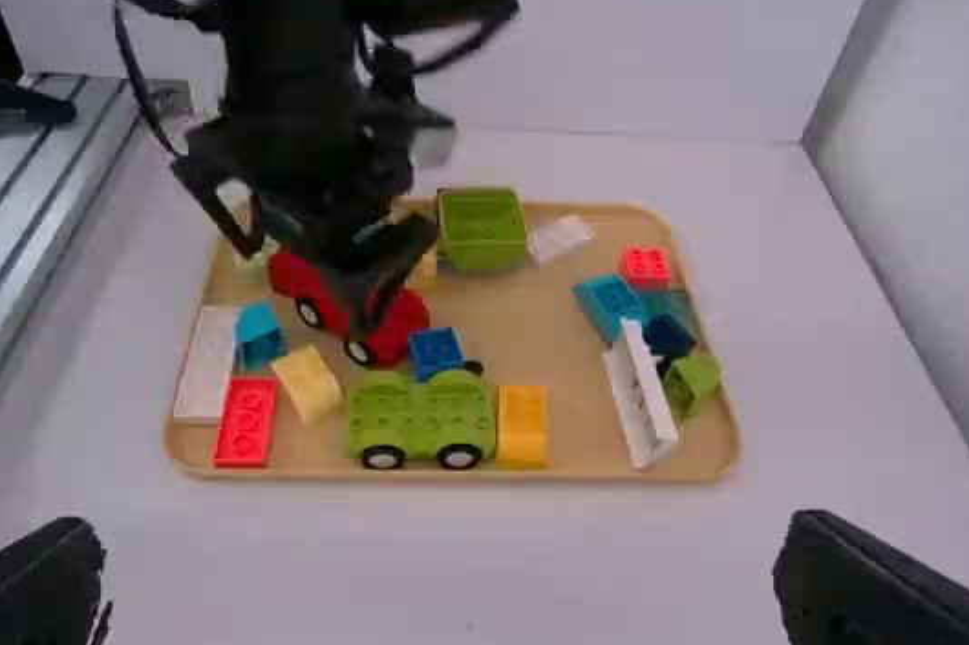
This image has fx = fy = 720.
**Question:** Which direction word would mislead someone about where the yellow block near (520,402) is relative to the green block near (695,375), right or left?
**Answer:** right

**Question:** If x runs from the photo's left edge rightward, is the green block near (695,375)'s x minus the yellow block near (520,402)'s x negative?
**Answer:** no

